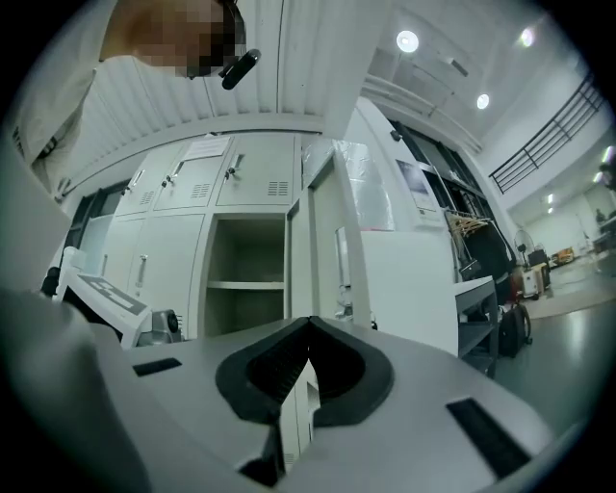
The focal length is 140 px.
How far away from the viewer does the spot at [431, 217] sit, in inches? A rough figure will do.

44 inches

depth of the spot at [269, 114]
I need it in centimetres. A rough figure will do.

122 centimetres

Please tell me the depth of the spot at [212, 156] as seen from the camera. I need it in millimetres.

501 millimetres

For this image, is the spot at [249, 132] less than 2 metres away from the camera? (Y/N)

Y

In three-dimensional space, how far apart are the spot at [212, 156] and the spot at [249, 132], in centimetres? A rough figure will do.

111 centimetres

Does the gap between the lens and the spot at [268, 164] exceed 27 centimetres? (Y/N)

Y

